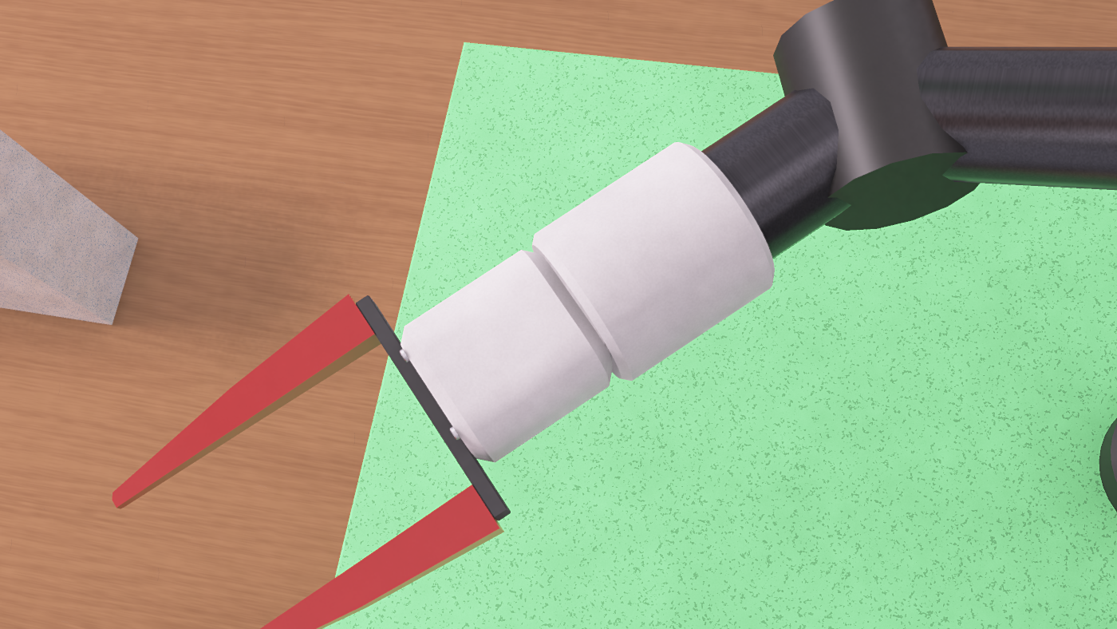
For this image, is the camera closer to the point at (739, 85) or not, when compared with the point at (741, 179)? -> no
What's the range from the camera to the point at (908, 486) (centimetres)? Round it. -> In this image, the depth of the point at (908, 486) is roughly 74 cm.
the depth at the point at (773, 88) (centimetres)? Round it. -> Measured from the camera, the point at (773, 88) is 83 cm away.
What's the depth to the point at (996, 120) (centimetres)? Round it. -> Measured from the camera, the point at (996, 120) is 46 cm away.
What's the camera depth reading for the point at (93, 478) (centimetres)? Round it. -> The camera is separated from the point at (93, 478) by 180 cm.
